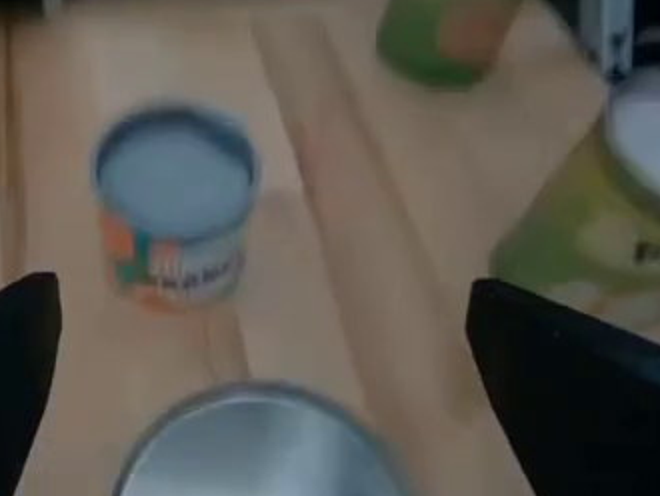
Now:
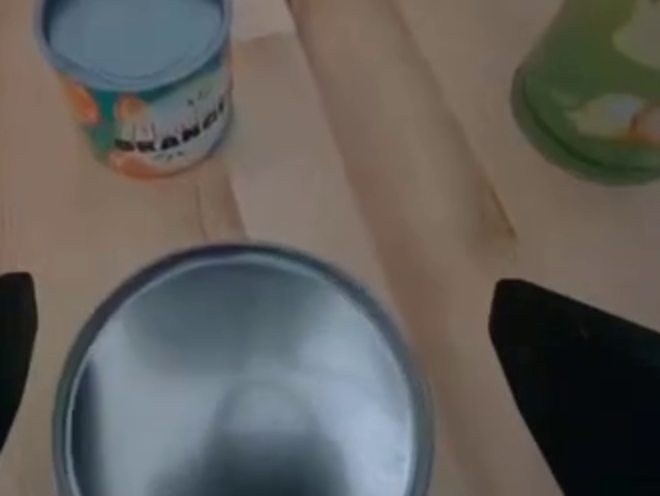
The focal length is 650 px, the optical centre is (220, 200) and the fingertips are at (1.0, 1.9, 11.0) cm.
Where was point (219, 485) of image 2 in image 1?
out of view
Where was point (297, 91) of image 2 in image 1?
[302, 246]
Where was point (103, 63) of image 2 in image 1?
[145, 207]
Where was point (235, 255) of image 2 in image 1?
[260, 394]
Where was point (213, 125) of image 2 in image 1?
[227, 270]
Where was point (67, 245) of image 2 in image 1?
[83, 367]
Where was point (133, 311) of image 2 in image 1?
[167, 441]
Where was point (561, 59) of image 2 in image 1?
[533, 244]
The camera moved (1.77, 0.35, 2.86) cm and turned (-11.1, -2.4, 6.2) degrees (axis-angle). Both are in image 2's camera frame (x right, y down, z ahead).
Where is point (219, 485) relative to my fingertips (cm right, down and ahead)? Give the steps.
In image 1: out of view, so can't triangulate
Depth by eye ≈ 11.4 cm
Right of the camera = (x − centre x) × depth / focal length = (219 − 220) × 11.4 / 650 = 0.0 cm
Down from the camera = (y − centre y) × depth / focal length = (485 − 200) × 11.4 / 650 = 5.0 cm
From the fingertips = (right, down, depth) − fingertips = (0.0, 5.0, 11.4) − (1.0, 1.9, 11.0) = (-1.0, 3.1, 0.4) cm
Would closing now pinch that exact spot? no
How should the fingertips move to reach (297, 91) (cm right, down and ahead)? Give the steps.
In image 1: (302, 246)
Lens distortion: small
Without the rotation = (302, 246) rotated by (11.1, 2.4, -6.2) degrees = (328, 109)
Disparity in x = 328 − 297 = 31 px
Pixels from centre = 328 − 220 = 108 px
Depth = (focal length × move right − pixels from centre × move ahead) / disparity = (650 × 1.77 − 108 × 2.86) / 31 = (1150.5 − 308.88) / 31 = 841.62 / 31 = 27.1 cm
Right of the camera = (x − centre x) × depth / focal length = (297 − 220) × 27.1 / 650 = 3.2 cm
Down from the camera = (y − centre y) × depth / focal length = (91 − 200) × 27.1 / 650 = -4.5 cm
From the fingertips = (right, down, depth) − fingertips = (3.2, -4.5, 27.1) − (1.0, 1.9, 11.0) = (2.2, -6.4, 16.1) cm
Would closing now pinch that exact spot? no
